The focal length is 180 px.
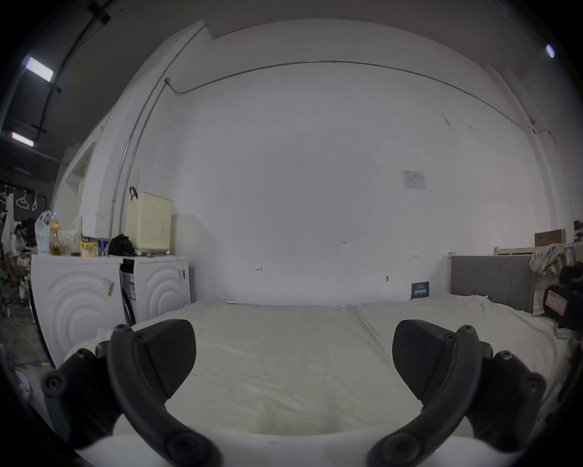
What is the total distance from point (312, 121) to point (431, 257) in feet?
5.16

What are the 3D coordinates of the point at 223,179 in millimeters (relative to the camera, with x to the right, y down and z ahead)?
(-613, -491, 1467)

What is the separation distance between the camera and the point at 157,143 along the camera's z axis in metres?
1.65

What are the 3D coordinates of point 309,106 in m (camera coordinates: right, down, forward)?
(0.178, -1.243, 1.425)

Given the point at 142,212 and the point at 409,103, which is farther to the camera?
the point at 409,103

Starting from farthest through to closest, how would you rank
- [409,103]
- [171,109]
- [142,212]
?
[171,109] > [409,103] > [142,212]

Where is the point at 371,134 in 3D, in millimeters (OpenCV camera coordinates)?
(712, -885, 1306)

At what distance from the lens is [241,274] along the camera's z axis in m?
1.35

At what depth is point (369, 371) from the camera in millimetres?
409

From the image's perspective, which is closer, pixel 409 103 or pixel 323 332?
pixel 323 332

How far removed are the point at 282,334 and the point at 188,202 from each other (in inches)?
57.32

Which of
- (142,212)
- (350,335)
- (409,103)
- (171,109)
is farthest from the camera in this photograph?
(171,109)

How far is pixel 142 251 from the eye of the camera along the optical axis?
3.353 feet

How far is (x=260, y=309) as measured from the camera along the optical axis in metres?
1.07

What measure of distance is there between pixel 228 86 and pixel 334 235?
7.330 feet

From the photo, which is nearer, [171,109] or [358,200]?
[358,200]

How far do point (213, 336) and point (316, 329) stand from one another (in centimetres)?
48.8

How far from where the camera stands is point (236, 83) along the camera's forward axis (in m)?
1.62

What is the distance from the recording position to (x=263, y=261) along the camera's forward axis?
4.387ft

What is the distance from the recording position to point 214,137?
5.063ft

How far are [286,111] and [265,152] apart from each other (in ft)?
1.67

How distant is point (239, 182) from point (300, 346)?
130.6 cm

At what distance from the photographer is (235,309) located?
1.05 metres
